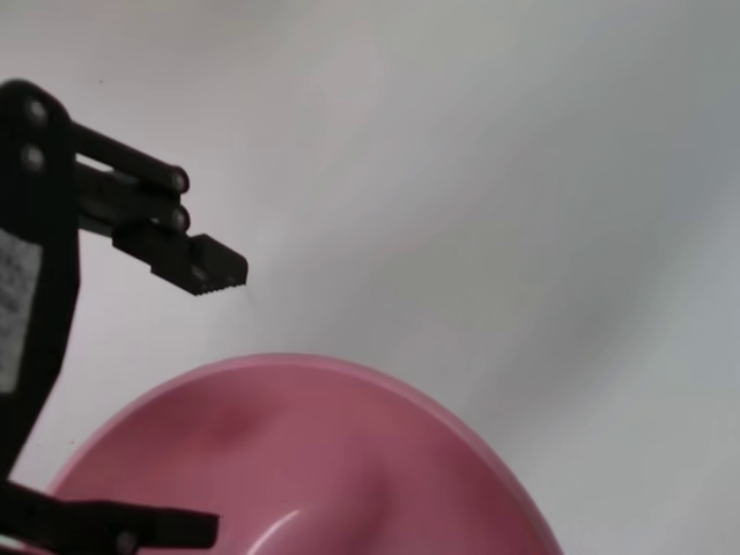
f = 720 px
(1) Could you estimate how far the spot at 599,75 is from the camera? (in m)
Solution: 0.154 m, roughly.
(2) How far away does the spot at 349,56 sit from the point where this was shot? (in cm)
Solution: Somewhere near 16.5 cm.
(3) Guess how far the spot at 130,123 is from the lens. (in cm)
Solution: That's 18.0 cm.
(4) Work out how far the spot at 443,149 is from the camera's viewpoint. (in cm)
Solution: Estimated at 15.9 cm.
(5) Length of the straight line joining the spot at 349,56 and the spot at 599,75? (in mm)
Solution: Straight line: 55 mm.
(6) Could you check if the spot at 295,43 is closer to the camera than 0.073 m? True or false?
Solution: false
